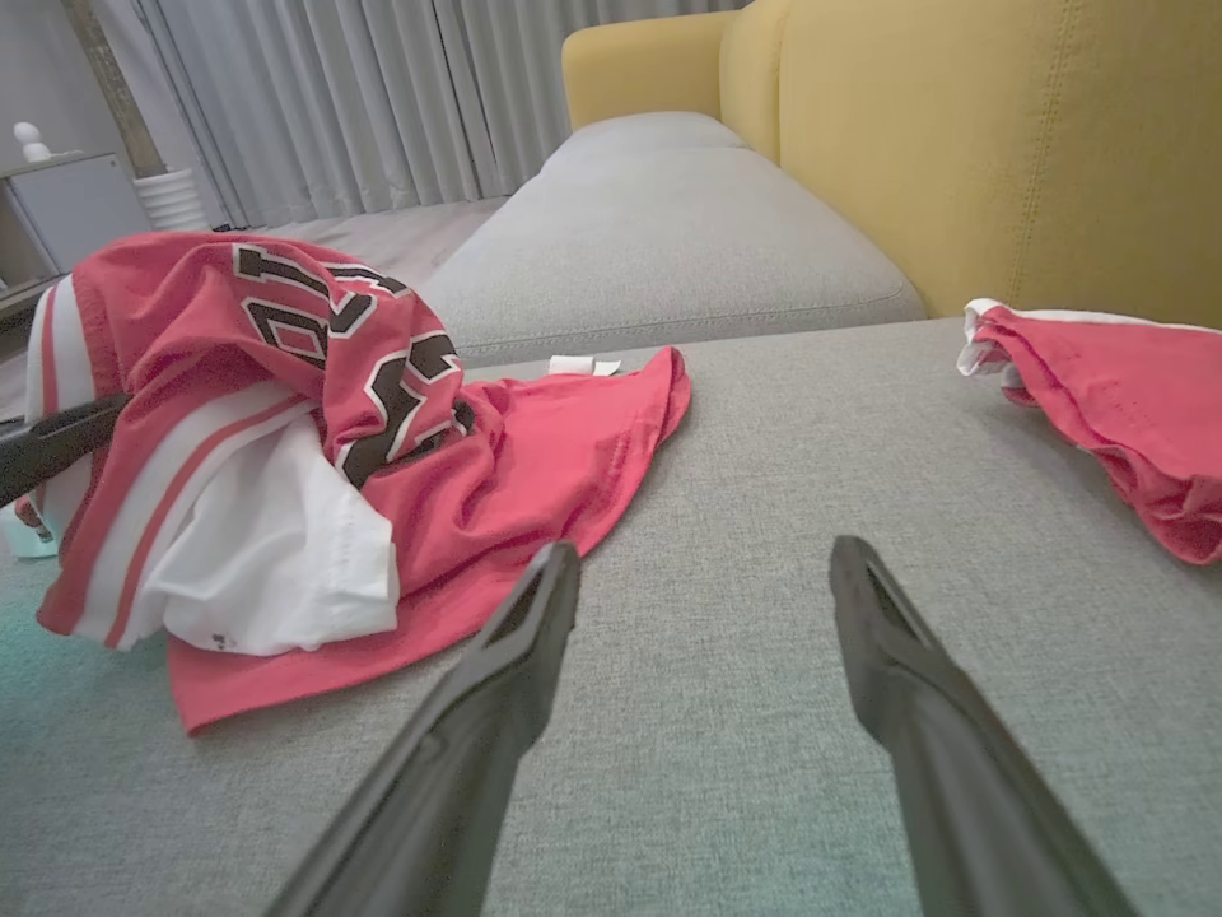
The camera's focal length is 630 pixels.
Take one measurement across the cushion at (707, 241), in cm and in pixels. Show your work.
Actual size ≈ 49.1 cm
Opposite edges: (438, 271), (852, 226)
Size in the image = √((852 − 438)² + (271 − 226)²) = 416 px
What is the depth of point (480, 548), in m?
0.212
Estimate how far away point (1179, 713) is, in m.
0.168
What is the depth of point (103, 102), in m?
2.478
